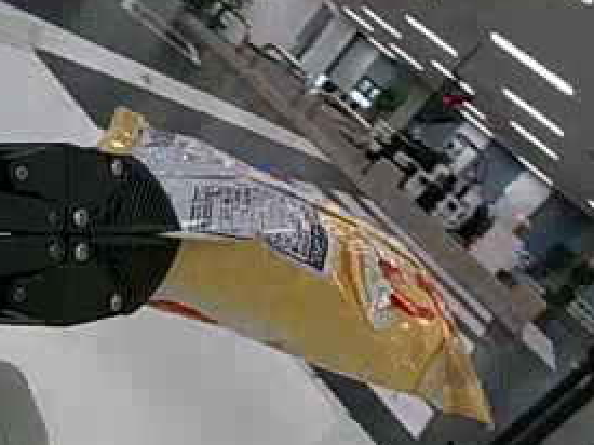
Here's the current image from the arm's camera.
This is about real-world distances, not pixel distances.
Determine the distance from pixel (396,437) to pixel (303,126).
5.74 metres
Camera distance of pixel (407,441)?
2.12 metres
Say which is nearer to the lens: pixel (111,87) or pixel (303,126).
Pixel (111,87)
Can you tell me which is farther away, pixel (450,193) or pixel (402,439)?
Pixel (450,193)
